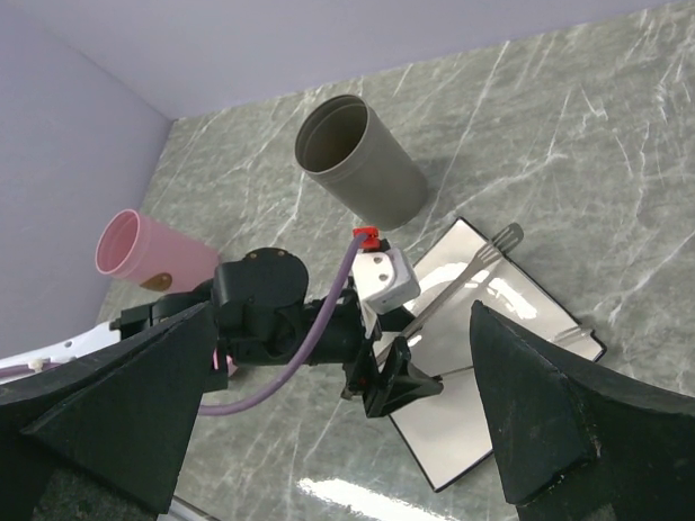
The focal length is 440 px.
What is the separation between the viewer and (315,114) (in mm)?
531

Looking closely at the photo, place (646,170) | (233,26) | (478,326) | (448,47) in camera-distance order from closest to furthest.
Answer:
1. (478,326)
2. (646,170)
3. (448,47)
4. (233,26)

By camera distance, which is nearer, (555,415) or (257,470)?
(555,415)

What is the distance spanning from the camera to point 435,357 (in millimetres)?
490

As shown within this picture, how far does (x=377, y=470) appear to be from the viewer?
493 mm

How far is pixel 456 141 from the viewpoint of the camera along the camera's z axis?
1.951 ft

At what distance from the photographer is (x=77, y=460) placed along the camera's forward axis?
0.078 m

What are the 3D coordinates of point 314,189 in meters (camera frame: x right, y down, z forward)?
(-0.052, -0.114, 0.710)

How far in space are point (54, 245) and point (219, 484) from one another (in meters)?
0.599

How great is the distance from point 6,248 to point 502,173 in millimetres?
875

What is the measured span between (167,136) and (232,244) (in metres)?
0.473

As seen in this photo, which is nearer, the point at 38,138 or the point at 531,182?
the point at 531,182

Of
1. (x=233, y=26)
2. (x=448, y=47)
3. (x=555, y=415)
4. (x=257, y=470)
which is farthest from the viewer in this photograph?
(x=233, y=26)

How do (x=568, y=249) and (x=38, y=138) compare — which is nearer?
(x=568, y=249)

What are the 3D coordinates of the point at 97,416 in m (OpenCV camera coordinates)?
(-0.047, 0.029, 0.083)

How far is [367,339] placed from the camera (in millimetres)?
384

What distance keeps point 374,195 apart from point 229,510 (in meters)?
0.450

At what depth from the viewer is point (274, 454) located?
1.880 ft

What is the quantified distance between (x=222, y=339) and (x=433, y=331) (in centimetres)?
25.1

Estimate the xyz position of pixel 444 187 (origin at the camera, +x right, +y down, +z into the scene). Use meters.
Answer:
(0.127, -0.096, 0.579)

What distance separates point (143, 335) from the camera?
111 millimetres

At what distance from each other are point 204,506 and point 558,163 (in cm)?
63.7

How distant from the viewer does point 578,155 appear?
497 millimetres
